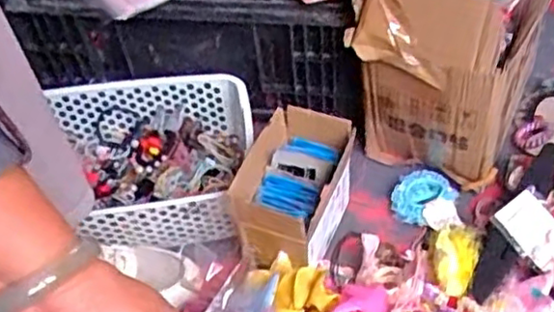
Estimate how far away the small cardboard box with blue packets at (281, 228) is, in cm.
69.7
